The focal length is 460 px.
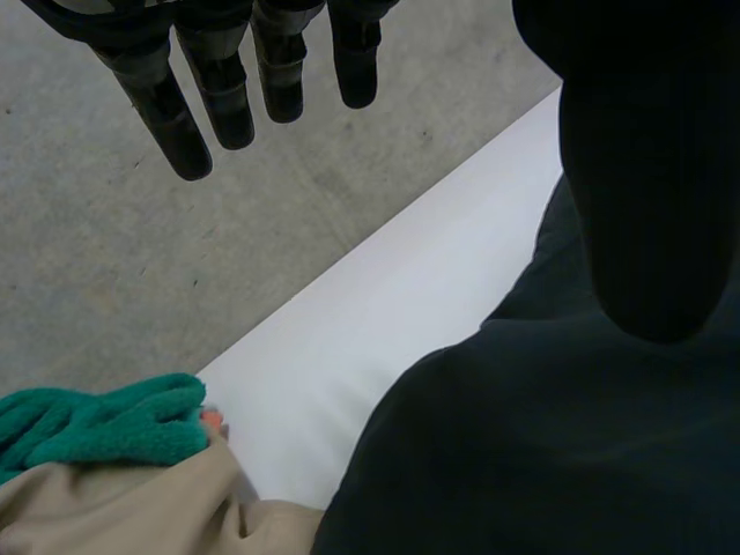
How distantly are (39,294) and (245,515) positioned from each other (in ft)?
1.47

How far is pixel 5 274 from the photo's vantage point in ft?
1.70

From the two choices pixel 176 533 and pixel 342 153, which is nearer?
pixel 176 533

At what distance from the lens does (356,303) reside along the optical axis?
50.4 cm

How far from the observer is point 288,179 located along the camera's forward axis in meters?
0.65

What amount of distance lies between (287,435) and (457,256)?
0.771 feet

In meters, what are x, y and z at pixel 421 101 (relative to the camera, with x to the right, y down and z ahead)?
(0.080, -0.289, 0.725)

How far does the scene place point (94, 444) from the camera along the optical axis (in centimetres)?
28.2

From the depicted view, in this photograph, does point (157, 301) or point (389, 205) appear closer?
point (157, 301)

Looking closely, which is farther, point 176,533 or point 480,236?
point 480,236

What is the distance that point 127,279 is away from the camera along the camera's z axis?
22.57 inches

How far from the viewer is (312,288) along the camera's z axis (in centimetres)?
64.7

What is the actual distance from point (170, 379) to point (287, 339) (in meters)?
0.14

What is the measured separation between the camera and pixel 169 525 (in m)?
0.24

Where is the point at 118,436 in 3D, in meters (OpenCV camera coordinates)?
(-0.159, 0.097, 0.283)

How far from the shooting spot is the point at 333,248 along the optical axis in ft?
2.26

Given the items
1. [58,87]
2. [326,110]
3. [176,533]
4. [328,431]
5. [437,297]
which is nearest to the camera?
[176,533]

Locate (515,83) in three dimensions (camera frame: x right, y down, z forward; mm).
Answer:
(256, -352, 802)

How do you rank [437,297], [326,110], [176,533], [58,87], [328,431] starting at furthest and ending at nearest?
[326,110], [58,87], [437,297], [328,431], [176,533]

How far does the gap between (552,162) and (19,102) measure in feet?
2.00

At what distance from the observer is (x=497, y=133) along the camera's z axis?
79.7 centimetres

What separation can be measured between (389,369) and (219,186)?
0.39 metres

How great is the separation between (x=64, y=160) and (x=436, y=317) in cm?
47.4
